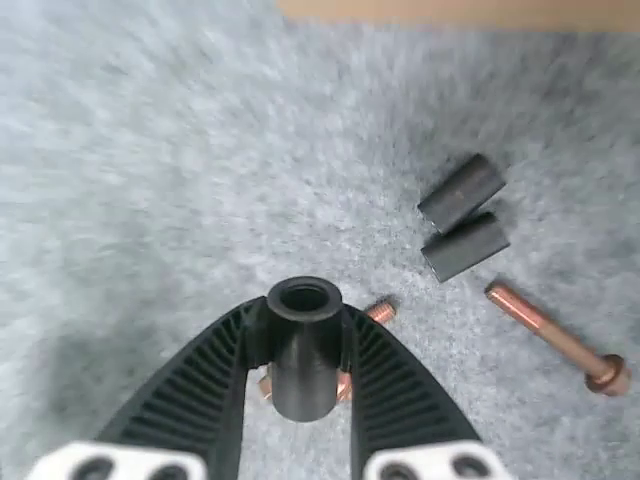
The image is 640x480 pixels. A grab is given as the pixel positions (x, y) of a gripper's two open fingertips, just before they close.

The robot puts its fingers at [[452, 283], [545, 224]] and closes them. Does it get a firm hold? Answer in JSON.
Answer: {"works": false, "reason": "finger_hits_object"}

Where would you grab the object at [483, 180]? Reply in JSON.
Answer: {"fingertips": [[400, 274], [518, 154]]}

